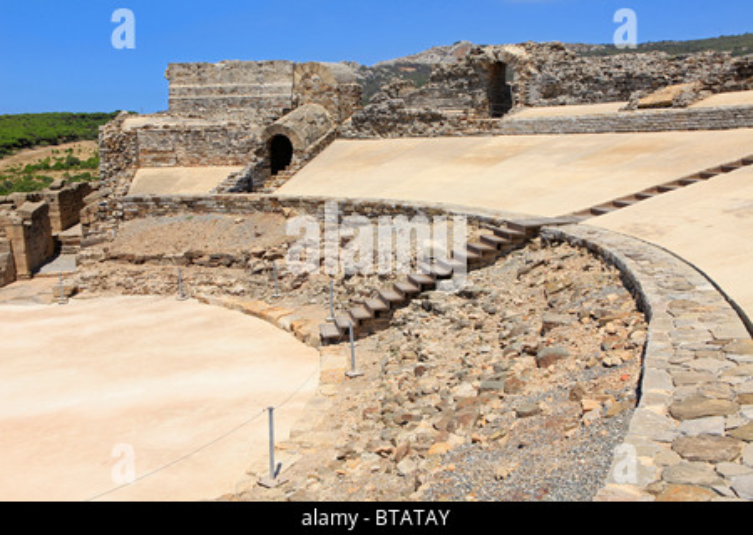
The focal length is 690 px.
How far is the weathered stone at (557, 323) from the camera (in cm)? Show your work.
Edge pixels: (539, 331), (574, 318)
Real size ≈ 36.9 cm
Apparent size = √((574 - 539)² + (331 - 318)²) = 37 px
Distance = focal length × real size / apparent size = 690 × 36.9 / 37 = 688.1 cm
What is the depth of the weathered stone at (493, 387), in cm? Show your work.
Edge pixels: (479, 386), (504, 385)
Real size ≈ 22.2 cm
Apparent size = √((504 - 479)² + (386 - 385)²) = 25 px
Distance = focal length × real size / apparent size = 690 × 22.2 / 25 = 612.7 cm
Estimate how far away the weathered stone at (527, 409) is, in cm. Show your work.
Edge pixels: (515, 413), (540, 408)
Real size ≈ 19.3 cm
Apparent size = √((540 - 515)² + (413 - 408)²) = 25 px
Distance = focal length × real size / apparent size = 690 × 19.3 / 25 = 532.7 cm
